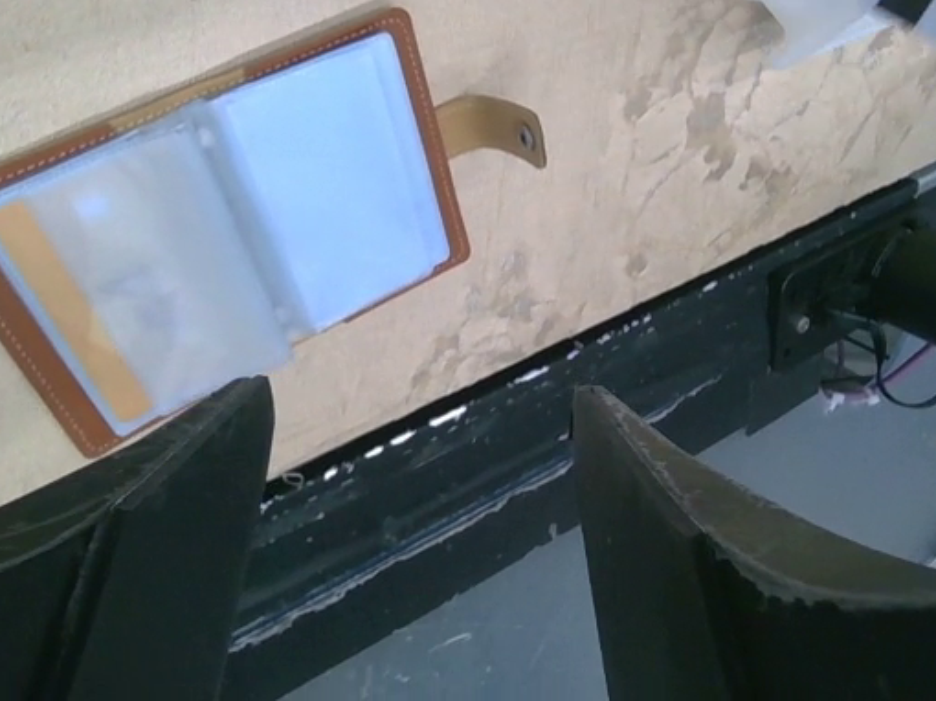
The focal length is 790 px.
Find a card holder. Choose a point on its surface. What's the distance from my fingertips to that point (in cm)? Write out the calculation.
Where the fingertips would meet: pixel (419, 397), depth ~ 14.8 cm
Card holder: pixel (224, 215), depth ~ 25.5 cm
Ahead = object depth - fingertip depth = 25.5 - 14.8 = 10.7 cm
Right of the fingertips ~ -6.9 cm
Down from the fingertips ~ -4.1 cm
Total distance = sqrt(ahead**2 + right**2 + down**2) = sqrt(10.7**2 + (-6.9)**2 + (-4.1)**2) = 13.4 cm
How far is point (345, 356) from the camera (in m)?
0.315
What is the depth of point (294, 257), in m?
0.273
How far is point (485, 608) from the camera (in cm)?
41.7
